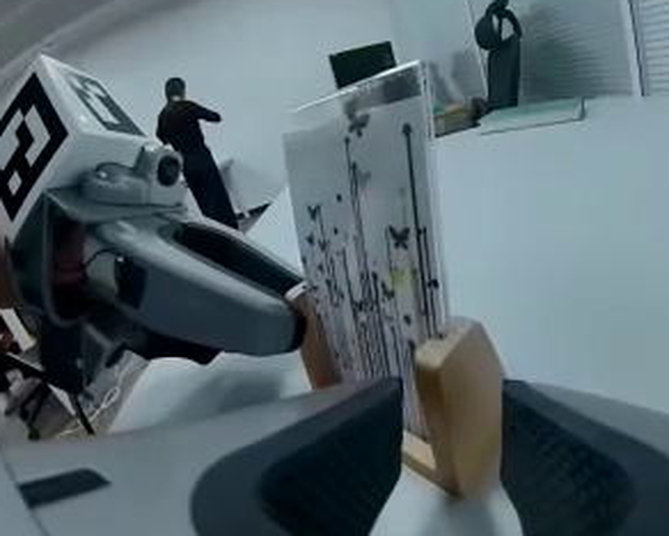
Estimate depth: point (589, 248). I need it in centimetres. 21.7 centimetres
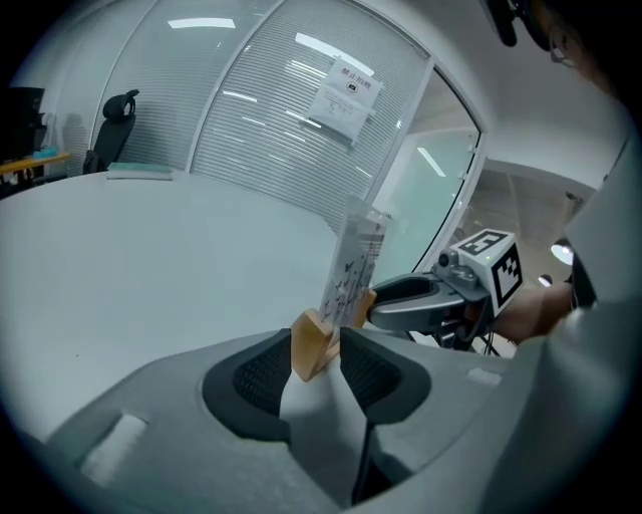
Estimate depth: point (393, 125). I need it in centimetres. 74.8 centimetres
